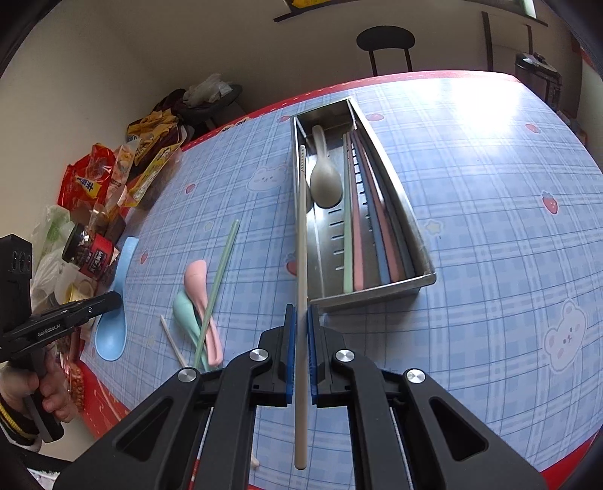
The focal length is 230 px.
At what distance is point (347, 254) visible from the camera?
8.17 inches

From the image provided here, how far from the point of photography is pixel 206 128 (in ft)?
3.132

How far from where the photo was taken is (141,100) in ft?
2.703

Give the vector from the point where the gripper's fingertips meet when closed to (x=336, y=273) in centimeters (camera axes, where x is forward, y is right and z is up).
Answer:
(7.7, 3.2, 1.6)

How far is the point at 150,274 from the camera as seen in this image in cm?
33.1

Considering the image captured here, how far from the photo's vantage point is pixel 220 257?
0.912ft

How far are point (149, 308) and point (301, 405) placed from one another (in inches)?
11.67

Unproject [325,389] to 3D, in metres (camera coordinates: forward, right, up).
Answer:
(0.068, 0.008, -0.047)

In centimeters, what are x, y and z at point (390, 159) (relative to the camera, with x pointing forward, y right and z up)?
(24.6, 10.8, 10.9)

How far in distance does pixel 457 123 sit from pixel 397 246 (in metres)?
0.224

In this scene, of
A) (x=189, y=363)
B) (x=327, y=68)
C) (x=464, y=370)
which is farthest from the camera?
(x=327, y=68)

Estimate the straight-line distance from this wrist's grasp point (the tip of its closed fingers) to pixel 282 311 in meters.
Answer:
0.085

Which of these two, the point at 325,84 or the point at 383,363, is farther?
the point at 325,84

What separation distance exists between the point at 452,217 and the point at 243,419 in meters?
0.222

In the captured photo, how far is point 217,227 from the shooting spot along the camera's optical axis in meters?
0.309

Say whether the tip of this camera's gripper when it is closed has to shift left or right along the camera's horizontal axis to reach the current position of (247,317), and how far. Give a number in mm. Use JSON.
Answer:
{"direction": "left", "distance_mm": 54}

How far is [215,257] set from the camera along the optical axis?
0.282 metres

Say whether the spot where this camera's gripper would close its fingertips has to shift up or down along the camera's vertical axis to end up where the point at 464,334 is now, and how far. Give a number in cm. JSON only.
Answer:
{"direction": "down", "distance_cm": 2.8}

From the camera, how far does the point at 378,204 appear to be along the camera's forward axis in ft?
0.710

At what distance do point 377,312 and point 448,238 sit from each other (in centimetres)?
9.3

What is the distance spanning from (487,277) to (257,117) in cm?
50.9

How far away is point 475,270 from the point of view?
0.506 feet

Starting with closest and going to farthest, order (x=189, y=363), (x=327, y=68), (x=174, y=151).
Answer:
(x=189, y=363) → (x=174, y=151) → (x=327, y=68)

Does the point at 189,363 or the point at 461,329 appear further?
the point at 189,363

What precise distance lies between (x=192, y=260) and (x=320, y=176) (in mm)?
203

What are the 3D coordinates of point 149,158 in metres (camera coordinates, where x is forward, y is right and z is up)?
(0.714, -0.586, 0.359)
